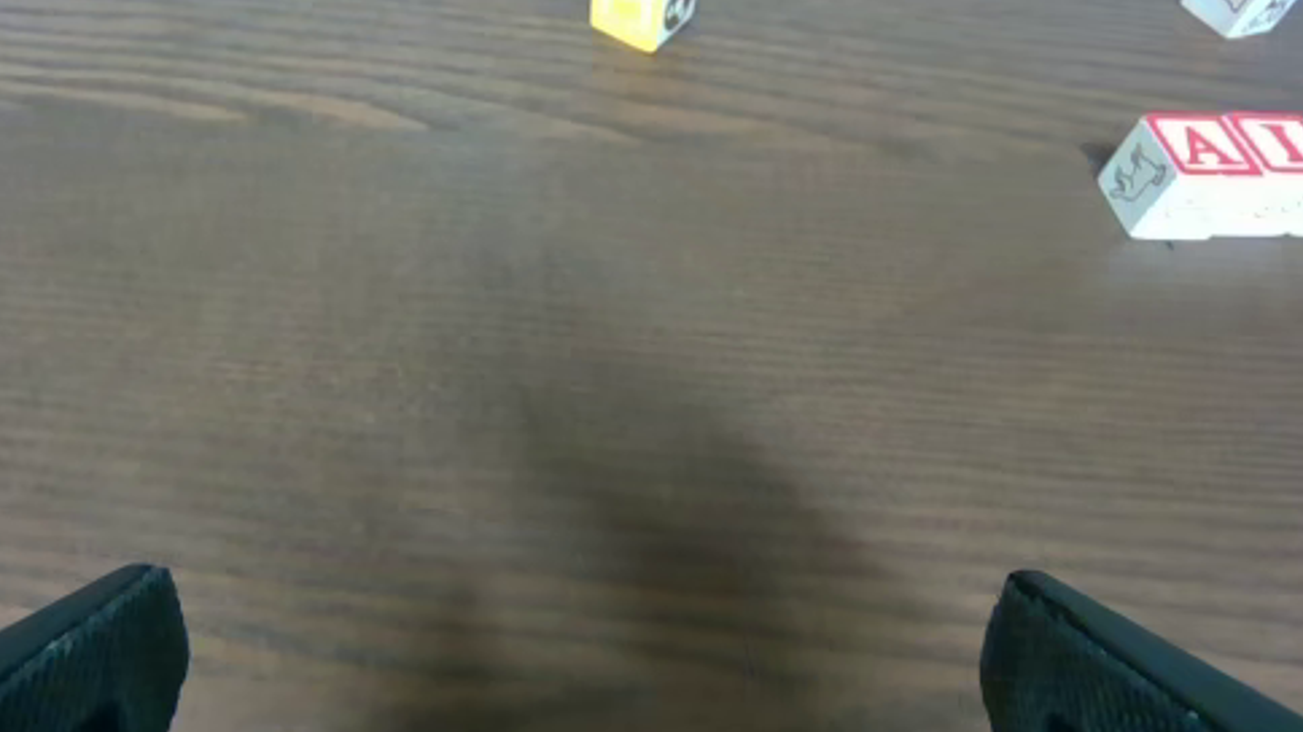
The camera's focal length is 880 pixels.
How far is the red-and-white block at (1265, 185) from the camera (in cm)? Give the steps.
Actual size ~ 4.1 cm
Opposite edges: (1264, 114), (1266, 235)
Apparent size = sqrt((1266 - 1264)**2 + (235 - 114)**2) = 121 px
Depth = focal length * actual size / apparent size = 880 * 4.1 / 121 = 29.8 cm
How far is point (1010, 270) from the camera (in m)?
0.28
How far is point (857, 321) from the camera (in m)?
0.27
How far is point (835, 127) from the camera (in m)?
0.32
